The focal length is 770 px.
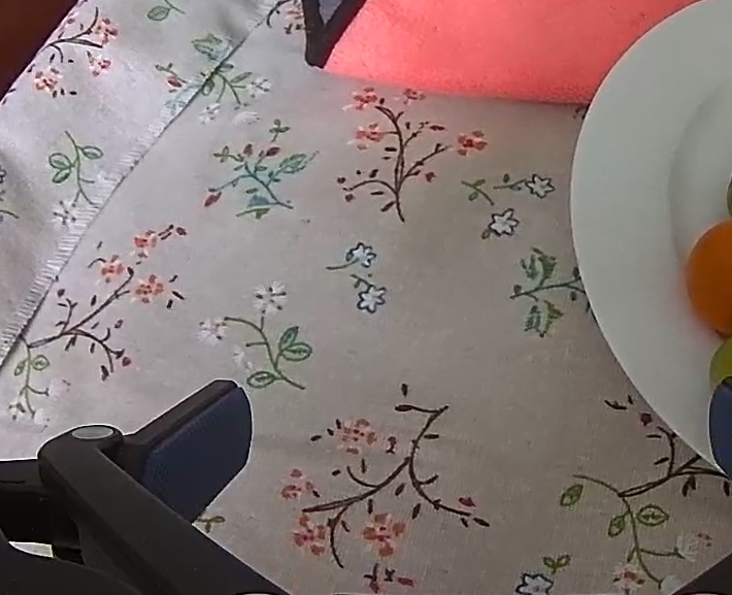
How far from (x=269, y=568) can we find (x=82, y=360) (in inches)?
3.85

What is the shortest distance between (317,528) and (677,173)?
0.153m

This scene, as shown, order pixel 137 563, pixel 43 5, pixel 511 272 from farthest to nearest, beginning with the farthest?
pixel 43 5, pixel 511 272, pixel 137 563

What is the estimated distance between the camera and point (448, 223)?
9.66 inches

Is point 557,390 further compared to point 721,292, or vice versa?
point 557,390

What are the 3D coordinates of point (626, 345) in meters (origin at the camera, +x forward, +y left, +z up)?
(0.198, -0.069, -0.014)

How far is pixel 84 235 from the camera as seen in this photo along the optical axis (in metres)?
0.280

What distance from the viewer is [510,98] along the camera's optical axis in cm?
26.5

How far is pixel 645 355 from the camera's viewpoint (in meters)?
0.196

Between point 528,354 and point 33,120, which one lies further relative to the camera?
point 33,120

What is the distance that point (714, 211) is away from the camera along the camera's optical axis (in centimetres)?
21.9

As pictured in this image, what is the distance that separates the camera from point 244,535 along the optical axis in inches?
8.39

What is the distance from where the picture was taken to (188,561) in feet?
0.249

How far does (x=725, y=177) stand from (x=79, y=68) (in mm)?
242

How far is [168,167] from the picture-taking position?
28.6 cm

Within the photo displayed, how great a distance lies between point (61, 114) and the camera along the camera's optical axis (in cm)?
28.0

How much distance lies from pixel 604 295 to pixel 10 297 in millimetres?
203

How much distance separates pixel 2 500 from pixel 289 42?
255mm

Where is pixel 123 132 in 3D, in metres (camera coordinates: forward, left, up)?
(0.293, 0.098, 0.063)

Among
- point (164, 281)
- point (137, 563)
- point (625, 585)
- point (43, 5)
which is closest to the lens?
point (137, 563)

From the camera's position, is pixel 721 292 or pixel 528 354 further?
pixel 528 354

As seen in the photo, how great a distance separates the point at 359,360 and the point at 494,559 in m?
0.071

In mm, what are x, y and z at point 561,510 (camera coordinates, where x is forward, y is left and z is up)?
(198, -51, -58)
